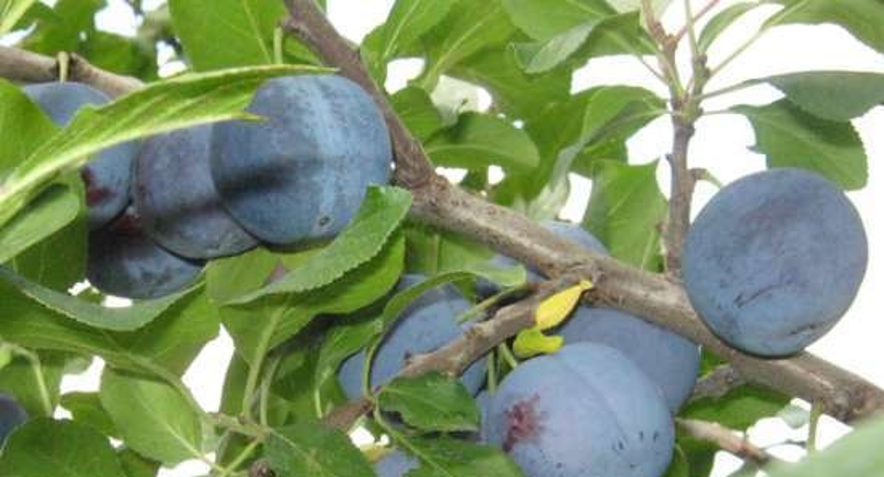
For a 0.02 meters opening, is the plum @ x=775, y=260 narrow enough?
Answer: No.
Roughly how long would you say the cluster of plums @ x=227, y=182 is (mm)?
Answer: 75 millimeters.
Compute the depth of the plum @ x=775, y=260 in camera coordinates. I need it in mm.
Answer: 445 millimeters.
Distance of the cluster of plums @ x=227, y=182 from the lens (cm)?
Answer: 43.7 centimeters.
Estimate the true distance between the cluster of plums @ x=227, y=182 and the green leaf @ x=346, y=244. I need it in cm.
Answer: 6.0 centimeters.
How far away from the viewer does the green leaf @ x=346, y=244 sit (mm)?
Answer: 388 millimeters.
